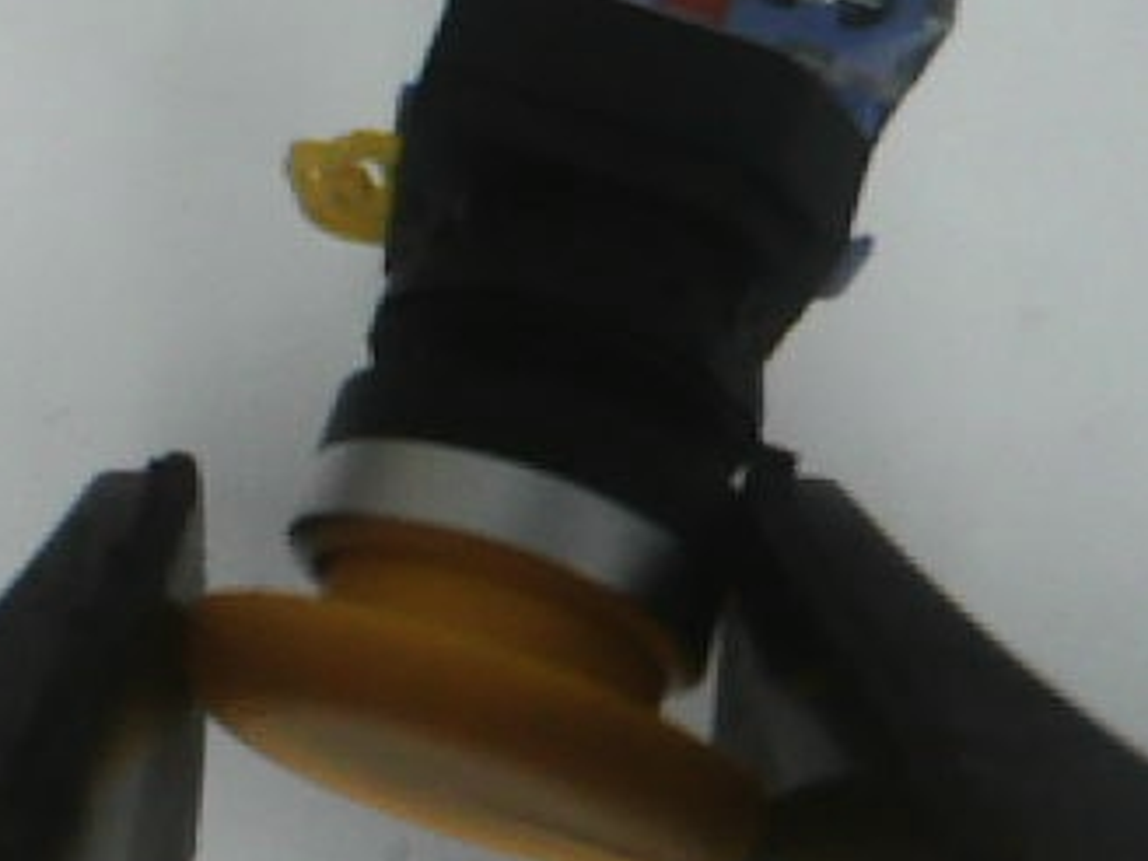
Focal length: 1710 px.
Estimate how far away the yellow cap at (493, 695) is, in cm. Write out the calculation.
True size ≈ 3.5 cm
Edge pixels: (205, 599), (753, 782)
Size in the image = √((753 - 205)² + (782 - 599)²) = 578 px
Depth = focal length × true size / size in the image = 1710 × 3.5 / 578 = 10.4 cm
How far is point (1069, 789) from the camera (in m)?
0.077
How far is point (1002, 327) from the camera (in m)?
0.200
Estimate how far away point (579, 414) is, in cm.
10.9
